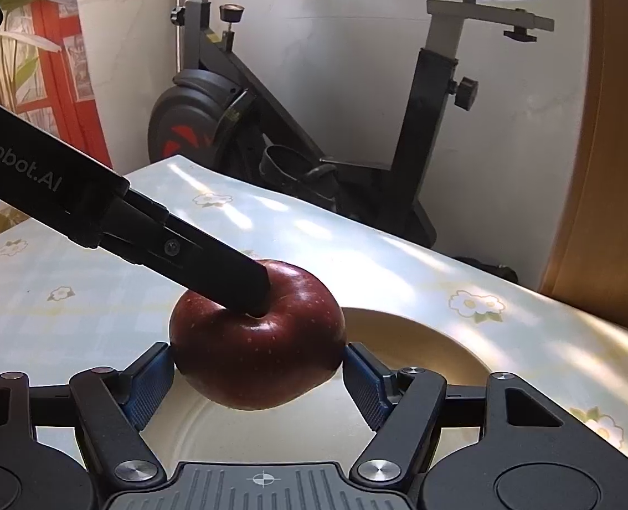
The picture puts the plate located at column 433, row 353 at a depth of 23.6 cm.
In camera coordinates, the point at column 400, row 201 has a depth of 76.4 cm.
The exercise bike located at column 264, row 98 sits 83.9 cm from the camera.
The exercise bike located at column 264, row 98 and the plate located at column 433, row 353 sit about 73.9 cm from each other.
